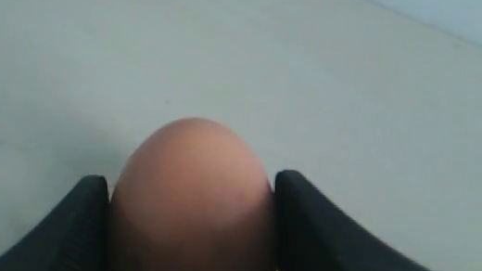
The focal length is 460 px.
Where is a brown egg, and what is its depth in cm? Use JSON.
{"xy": [192, 227], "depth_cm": 9.5}
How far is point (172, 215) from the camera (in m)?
0.097
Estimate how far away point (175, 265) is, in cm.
9.5
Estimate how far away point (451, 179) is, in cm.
30.3
